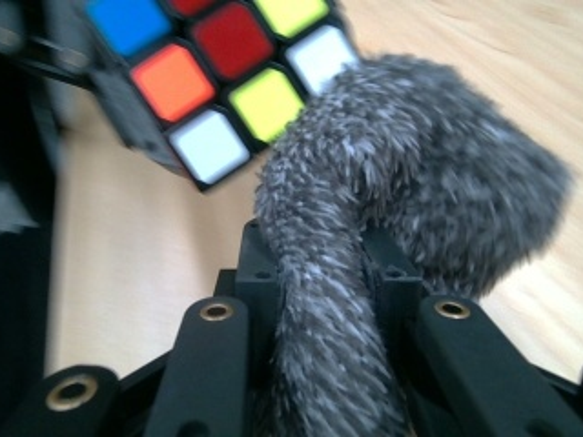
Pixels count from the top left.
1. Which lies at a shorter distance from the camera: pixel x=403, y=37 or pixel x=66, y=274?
pixel x=66, y=274
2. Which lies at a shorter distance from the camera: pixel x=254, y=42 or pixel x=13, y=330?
pixel x=254, y=42
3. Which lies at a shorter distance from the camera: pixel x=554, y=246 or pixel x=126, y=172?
pixel x=554, y=246
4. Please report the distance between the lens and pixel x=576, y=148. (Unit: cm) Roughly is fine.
about 25 centimeters
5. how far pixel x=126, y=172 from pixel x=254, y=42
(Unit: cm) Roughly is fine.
about 18 centimeters
